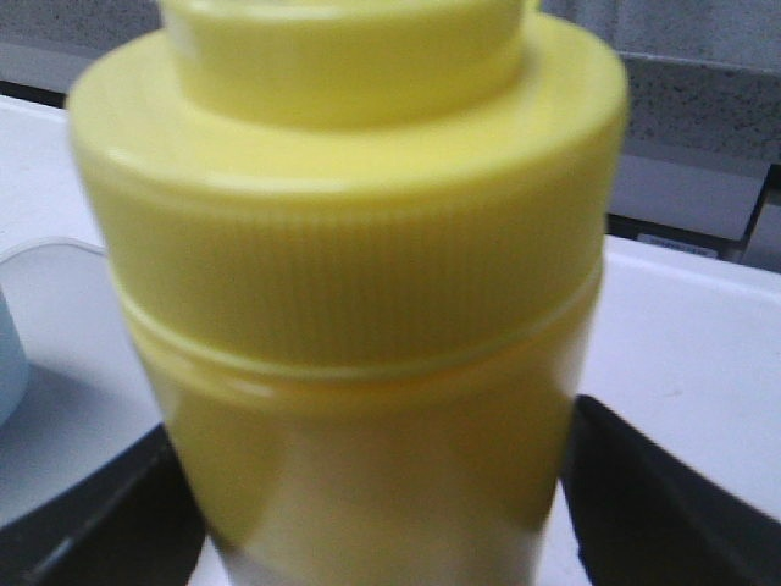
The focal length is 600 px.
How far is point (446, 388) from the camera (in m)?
0.06
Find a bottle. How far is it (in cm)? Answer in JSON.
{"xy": [348, 194], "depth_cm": 4.8}
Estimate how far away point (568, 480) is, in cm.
11.1
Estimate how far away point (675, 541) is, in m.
0.07
